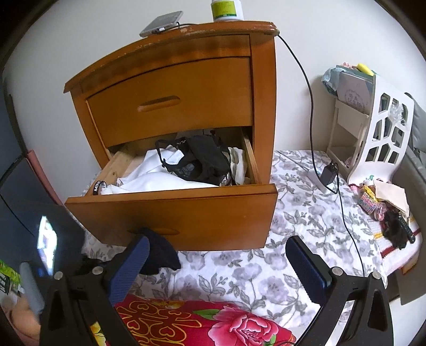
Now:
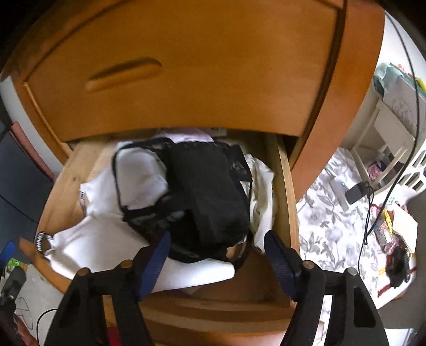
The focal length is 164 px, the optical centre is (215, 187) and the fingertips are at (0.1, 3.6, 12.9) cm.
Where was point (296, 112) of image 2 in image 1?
[244, 113]
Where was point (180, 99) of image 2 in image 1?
[190, 115]
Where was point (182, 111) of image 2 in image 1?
[191, 121]
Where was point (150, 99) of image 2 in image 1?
[174, 116]
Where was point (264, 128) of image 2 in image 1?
[232, 124]
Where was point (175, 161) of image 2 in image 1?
[189, 141]
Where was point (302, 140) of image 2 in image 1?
[253, 127]
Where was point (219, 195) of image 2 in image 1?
[212, 153]
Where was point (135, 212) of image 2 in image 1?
[168, 165]
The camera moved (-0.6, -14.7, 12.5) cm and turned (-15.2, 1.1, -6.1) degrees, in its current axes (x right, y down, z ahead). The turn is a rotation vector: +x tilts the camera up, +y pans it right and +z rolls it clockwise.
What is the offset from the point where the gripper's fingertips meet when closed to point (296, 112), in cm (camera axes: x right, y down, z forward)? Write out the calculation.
In image 1: (244, 113)
Lens distortion: large, but it has little effect on this depth
Without the rotation = (244, 113) rotated by (15.2, -1.1, 6.1) degrees = (257, 57)
Shift in y = 57 - 112 = -55 px
Pixels from centre = 57 - 187 = -130 px
Depth = (focal length * move down - pixels from centre * move ahead) / shift = (164 * (-14.7) - (-130) * 12.5) / (-55) = (-2410.8 - (-1625)) / (-55) = -785.8 / (-55) = 14.3 cm
Right of the camera ≈ 8.3 cm
Down from the camera ≈ -7.7 cm
From the fingertips = (right, down, depth) - fingertips = (8.3, -7.7, 14.3) - (0.1, 3.6, 12.9) = (8.2, -11.3, 1.4) cm
If I closed now, would that point be between the fingertips? no
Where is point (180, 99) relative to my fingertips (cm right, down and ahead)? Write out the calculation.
In image 1: (190, 115)
Lens distortion: large, but it has little effect on this depth
Without the rotation = (190, 115) rotated by (15.2, -1.1, 6.1) degrees = (194, 51)
Shift in y = 51 - 99 = -48 px
Pixels from centre = 51 - 187 = -136 px
Depth = (focal length * move down - pixels from centre * move ahead) / shift = (164 * (-14.7) - (-136) * 12.5) / (-48) = (-2410.8 - (-1700)) / (-48) = -710.8 / (-48) = 14.8 cm
Right of the camera ≈ -3.6 cm
Down from the camera ≈ -9.0 cm
From the fingertips = (right, down, depth) - fingertips = (-3.6, -9.0, 14.8) - (0.1, 3.6, 12.9) = (-3.7, -12.6, 1.9) cm
If I closed now, would that point be between the fingertips? no
